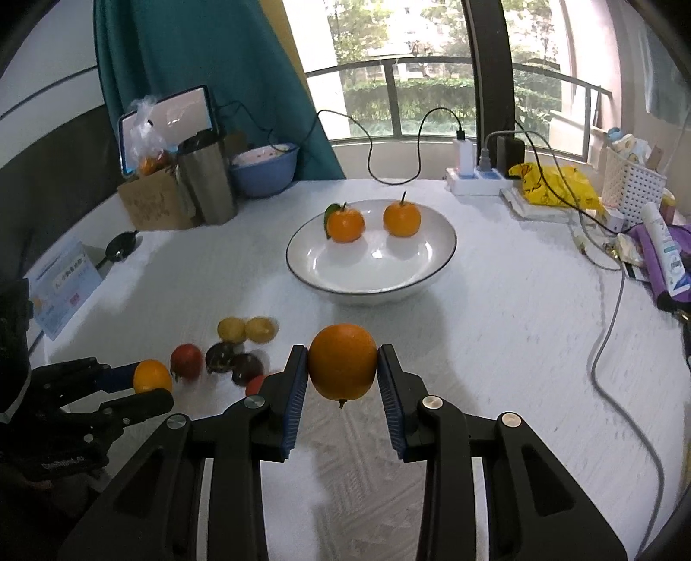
Q1. Work out which of the point at <203, 272> and the point at <286, 385> is closer to the camera.
A1. point at <286, 385>

Q2. Which lies at a shorter distance from the camera: the point at <372, 80> or the point at <128, 210>?
A2. point at <128, 210>

Q3. I'd like to know the distance between the point at <128, 210> and the point at <277, 417>. In cm, please. Digits only.
A3. 68.7

Q4. Along the viewing direction, how far away is the point at <277, 417> in cm? Digits only.
A4. 7.2

